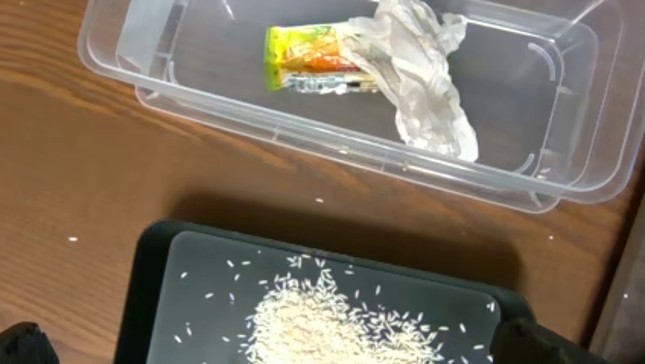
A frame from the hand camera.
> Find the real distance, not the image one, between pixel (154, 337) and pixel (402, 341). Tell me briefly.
Just about 18.8 centimetres.
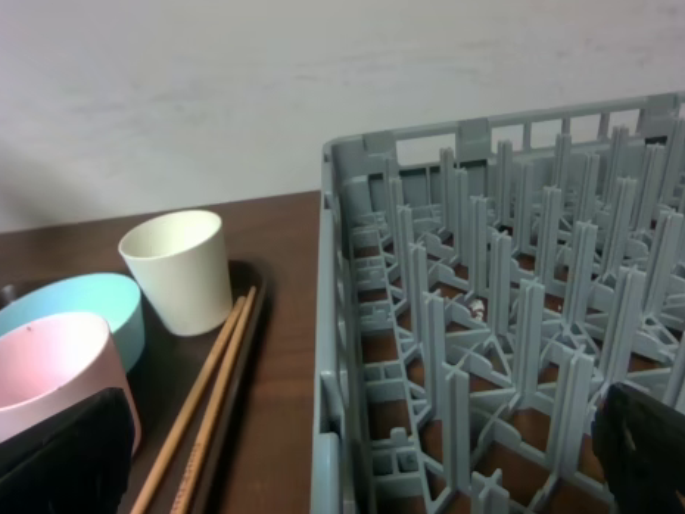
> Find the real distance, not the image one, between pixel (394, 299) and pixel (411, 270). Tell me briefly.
Just about 9.4 centimetres.
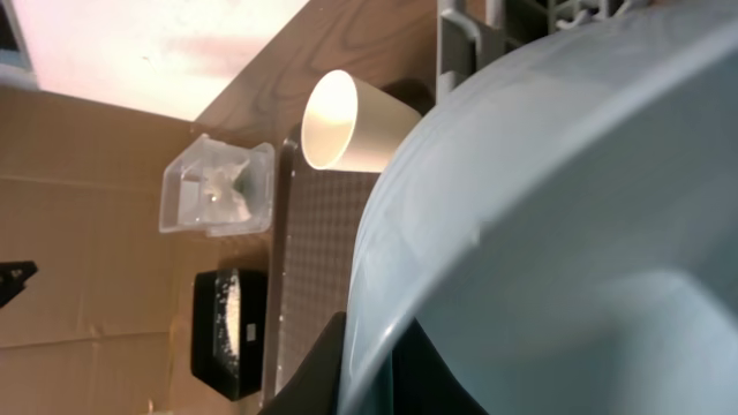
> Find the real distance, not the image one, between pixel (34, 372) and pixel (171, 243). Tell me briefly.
Just about 40.6 centimetres.
